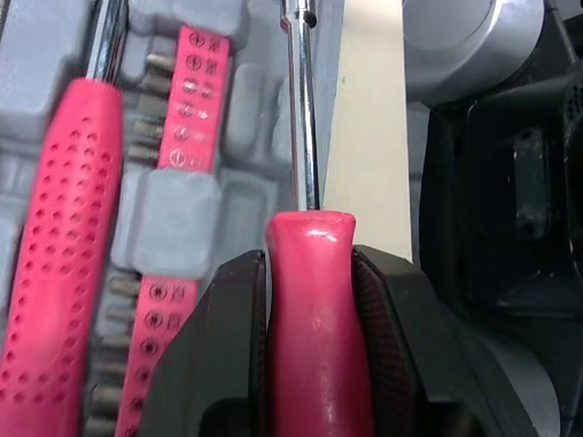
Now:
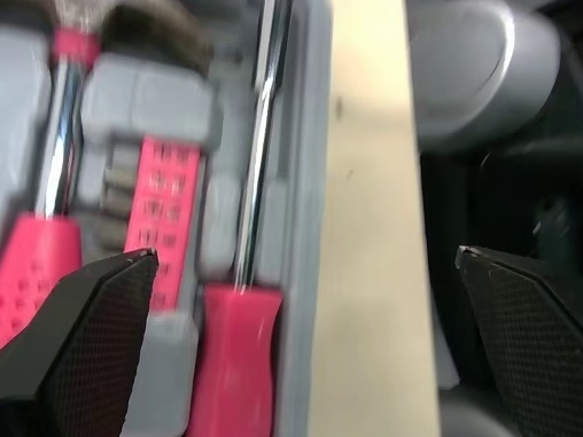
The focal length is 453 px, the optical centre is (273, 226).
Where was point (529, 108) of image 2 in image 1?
[514, 60]
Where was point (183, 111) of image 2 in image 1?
[215, 3]
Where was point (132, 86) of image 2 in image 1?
out of view
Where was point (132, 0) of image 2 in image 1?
out of view
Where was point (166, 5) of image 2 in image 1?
out of view
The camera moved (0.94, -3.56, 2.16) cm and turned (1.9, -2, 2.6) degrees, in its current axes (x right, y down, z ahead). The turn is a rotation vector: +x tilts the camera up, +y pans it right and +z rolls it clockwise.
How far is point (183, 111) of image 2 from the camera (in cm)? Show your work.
In image 1: (215, 3)
Lens distortion: small
Without the rotation = (215, 3) rotated by (-1.9, 2, -2.6) degrees = (222, 25)
Shift in y = 25 − 111 = -86 px
Pixels from centre = 25 − 226 = -201 px
Depth = (focal length × move down − pixels from centre × move ahead) / shift = (453 × (-3.56) − (-201) × 2.16) / (-86) = (-1612.68 − (-434.16)) / (-86) = -1178.52 / (-86) = 13.7 cm
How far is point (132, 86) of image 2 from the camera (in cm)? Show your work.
In image 1: out of view, so can't triangulate
Depth by eye ≈ 13.1 cm
